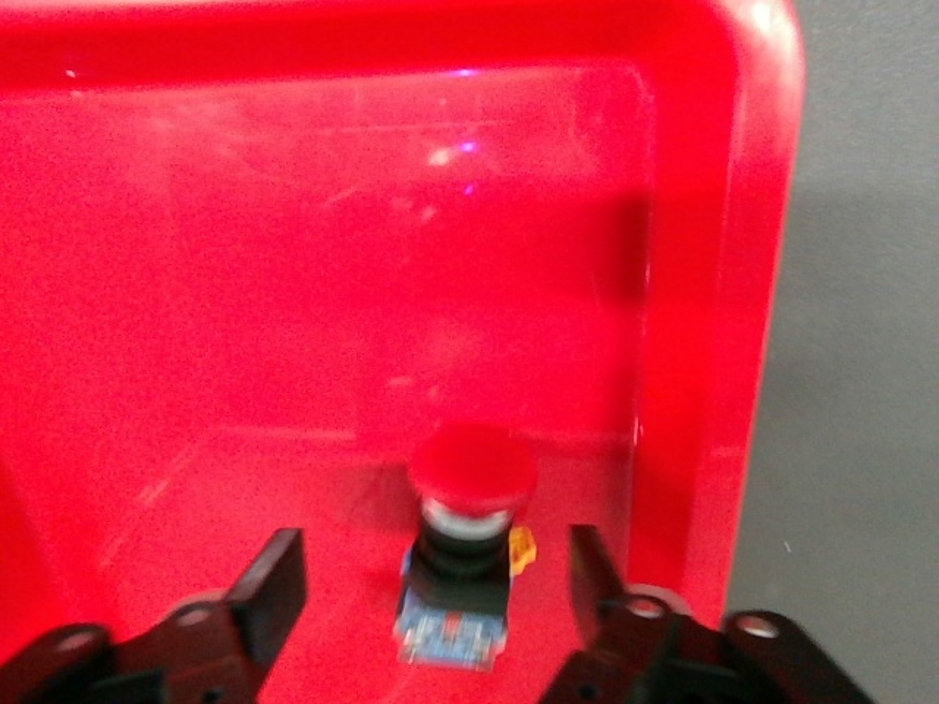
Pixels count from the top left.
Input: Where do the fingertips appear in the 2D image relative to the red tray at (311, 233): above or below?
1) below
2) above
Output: 1
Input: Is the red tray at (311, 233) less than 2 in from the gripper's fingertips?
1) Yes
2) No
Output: 2
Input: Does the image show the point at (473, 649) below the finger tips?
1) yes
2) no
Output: 1
